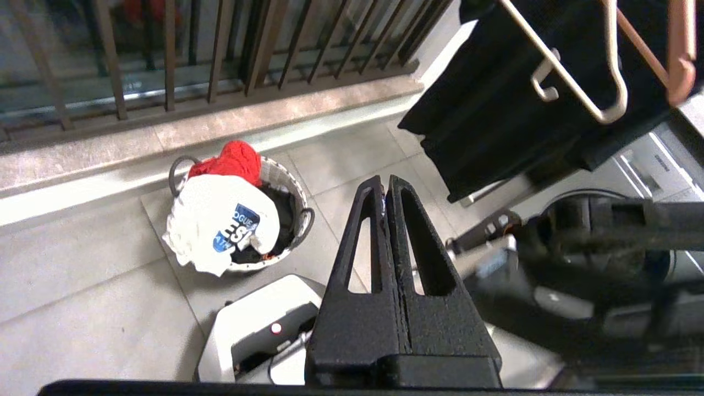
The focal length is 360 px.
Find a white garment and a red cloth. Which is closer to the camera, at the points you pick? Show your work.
White garment: at (223, 218), depth ≈ 91.2 cm
Red cloth: at (238, 163), depth ≈ 106.3 cm
Comparison: 91.2 < 106.3
Closer: white garment
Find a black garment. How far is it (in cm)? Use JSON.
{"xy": [492, 130], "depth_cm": 93.0}
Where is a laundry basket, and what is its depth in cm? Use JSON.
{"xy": [275, 175], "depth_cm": 118.3}
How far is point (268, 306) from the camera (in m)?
1.061
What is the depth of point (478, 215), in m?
1.971
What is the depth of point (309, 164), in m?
1.639
